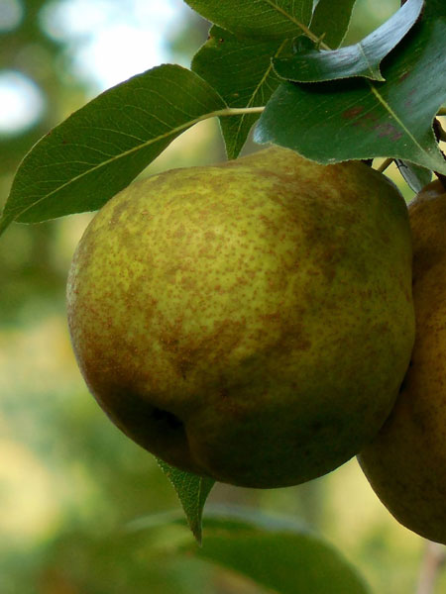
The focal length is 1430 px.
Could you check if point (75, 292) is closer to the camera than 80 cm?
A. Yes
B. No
A

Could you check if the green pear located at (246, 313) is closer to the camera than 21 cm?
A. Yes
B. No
B

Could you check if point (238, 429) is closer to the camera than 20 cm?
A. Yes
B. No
B

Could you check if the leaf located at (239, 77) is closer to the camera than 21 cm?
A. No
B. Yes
A

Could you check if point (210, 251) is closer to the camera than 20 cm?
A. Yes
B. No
B

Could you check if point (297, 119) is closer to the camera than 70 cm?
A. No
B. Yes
B

